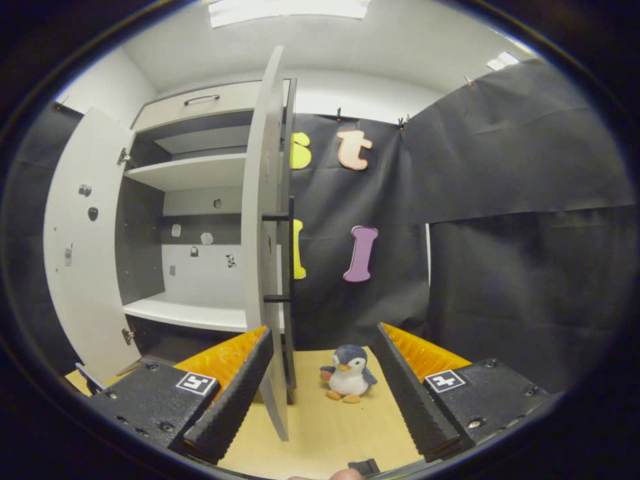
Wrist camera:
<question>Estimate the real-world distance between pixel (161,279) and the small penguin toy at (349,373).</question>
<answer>Looks like 81.4cm.</answer>
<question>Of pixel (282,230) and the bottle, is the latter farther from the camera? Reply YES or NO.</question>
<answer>The camera can't see the bottle from here.</answer>
